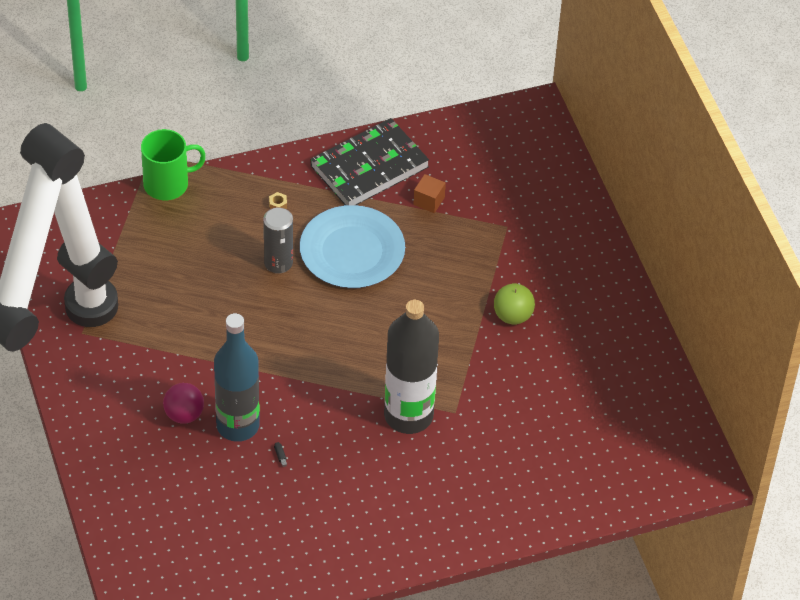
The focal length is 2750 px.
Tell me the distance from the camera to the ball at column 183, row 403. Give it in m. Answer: Its depth is about 4.78 m.
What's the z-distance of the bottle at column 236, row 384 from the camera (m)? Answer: 4.68 m or so.
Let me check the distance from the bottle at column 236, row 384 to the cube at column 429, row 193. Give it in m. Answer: 0.65 m
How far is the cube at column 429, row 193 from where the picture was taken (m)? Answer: Roughly 5.12 m.
